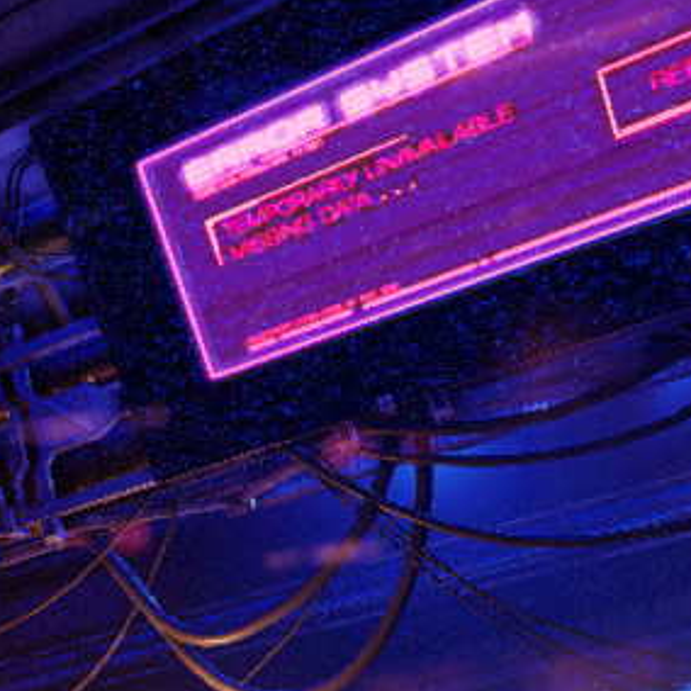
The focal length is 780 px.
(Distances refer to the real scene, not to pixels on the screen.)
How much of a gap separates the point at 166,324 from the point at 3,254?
261 centimetres

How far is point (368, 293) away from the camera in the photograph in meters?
8.86

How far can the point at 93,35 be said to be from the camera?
9.17 meters

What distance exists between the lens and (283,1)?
8.94 metres

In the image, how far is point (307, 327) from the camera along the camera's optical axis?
8907 mm

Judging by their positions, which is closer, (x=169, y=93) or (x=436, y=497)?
(x=169, y=93)

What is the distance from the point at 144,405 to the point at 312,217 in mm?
2841

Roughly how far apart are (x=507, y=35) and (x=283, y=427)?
14.7 feet

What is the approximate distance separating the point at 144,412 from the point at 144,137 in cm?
306

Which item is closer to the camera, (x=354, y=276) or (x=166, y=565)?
(x=354, y=276)

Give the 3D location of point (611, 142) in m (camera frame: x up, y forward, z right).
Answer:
(1.86, 8.68, 2.50)

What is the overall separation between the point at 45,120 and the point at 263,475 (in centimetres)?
525

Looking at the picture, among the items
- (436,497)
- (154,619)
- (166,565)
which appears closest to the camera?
(154,619)

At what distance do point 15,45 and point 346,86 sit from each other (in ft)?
12.2

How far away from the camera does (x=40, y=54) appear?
924 centimetres

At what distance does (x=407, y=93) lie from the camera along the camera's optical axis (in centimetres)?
883

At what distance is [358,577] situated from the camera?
98.2 ft

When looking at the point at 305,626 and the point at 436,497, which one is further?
the point at 436,497

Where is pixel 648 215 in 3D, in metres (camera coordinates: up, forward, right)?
(1.16, 8.65, 2.88)

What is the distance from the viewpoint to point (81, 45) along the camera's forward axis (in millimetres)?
9171

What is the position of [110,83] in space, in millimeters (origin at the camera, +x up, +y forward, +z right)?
(2939, 9423, -2778)

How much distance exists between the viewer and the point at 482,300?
28.7 feet

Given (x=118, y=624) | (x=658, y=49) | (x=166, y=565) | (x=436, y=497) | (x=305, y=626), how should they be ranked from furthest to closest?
(x=436, y=497) → (x=166, y=565) → (x=118, y=624) → (x=305, y=626) → (x=658, y=49)
